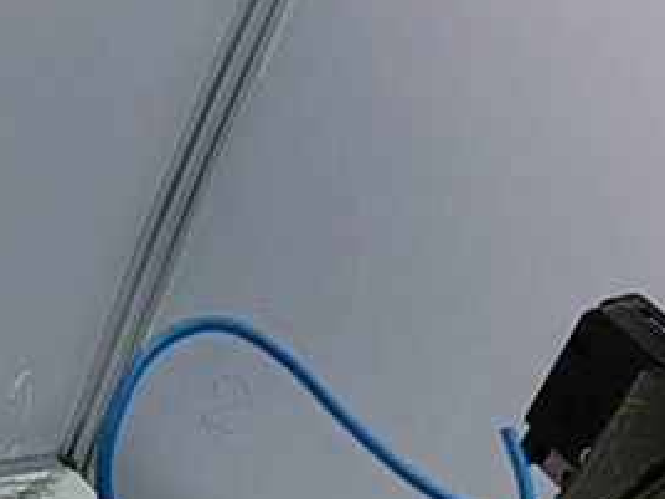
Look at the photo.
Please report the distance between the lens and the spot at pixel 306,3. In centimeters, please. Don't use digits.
Seventy-eight centimetres.
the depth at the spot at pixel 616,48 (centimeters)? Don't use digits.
Sixty-four centimetres.
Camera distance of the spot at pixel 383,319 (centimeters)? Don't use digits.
Seventy-three centimetres.
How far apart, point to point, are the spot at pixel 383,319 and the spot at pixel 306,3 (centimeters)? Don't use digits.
Thirty-one centimetres.
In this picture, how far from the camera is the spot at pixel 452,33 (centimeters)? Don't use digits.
Seventy-one centimetres.
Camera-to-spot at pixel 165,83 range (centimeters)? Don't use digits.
Seventy-five centimetres.
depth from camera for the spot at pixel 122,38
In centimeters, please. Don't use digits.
Sixty-nine centimetres.
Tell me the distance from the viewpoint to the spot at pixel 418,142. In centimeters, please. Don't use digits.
Seventy-two centimetres.
